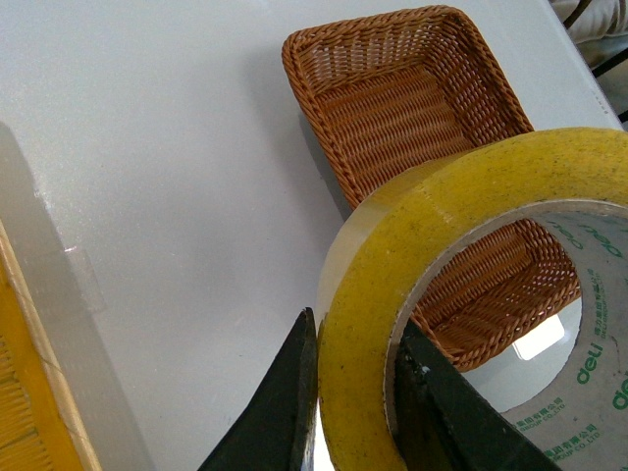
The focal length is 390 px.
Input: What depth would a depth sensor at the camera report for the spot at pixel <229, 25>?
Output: That's 45.0 centimetres.
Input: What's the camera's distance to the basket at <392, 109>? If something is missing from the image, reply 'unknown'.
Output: The camera is 46.5 centimetres from the basket at <392, 109>.
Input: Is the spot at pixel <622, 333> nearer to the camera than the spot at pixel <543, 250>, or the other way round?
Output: the spot at pixel <622, 333>
